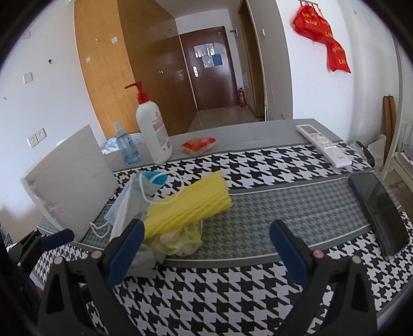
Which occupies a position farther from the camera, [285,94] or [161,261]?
[285,94]

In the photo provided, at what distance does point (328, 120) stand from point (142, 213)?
155.6 centimetres

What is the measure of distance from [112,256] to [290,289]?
0.16 metres

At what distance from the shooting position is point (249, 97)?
278.8 centimetres

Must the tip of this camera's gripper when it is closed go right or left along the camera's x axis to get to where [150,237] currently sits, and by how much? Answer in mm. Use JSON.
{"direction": "left", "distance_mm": 64}

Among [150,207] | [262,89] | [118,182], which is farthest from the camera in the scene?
[262,89]

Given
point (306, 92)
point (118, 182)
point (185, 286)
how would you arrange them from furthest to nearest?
point (306, 92), point (118, 182), point (185, 286)

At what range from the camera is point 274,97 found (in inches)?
55.20

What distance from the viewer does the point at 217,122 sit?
2749 mm

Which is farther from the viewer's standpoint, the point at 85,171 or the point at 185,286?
the point at 85,171

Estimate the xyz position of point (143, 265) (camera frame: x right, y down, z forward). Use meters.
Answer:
(-0.066, 0.093, 0.138)

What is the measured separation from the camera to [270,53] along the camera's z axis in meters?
1.10

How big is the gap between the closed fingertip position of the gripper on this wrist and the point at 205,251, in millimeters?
70

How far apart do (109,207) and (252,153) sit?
0.32 meters

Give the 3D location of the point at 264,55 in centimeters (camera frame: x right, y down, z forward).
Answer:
(64.3, -133.4, 130.5)

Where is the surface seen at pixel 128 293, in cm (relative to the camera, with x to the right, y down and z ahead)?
(-9.6, 14.4, 13.6)

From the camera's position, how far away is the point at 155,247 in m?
0.16

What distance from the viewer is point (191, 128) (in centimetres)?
275.9

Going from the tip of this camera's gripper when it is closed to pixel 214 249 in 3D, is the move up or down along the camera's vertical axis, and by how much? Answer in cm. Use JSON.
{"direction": "down", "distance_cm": 5.0}

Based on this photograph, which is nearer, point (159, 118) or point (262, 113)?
point (159, 118)

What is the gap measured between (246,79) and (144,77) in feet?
7.01

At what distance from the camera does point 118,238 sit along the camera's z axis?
0.267 ft

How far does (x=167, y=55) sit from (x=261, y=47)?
4.625 feet

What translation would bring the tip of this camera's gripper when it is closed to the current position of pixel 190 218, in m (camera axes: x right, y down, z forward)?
(-0.017, 0.005, 0.022)

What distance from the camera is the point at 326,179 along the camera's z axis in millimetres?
214

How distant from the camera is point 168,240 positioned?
0.509ft

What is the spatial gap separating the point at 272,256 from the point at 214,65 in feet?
12.46
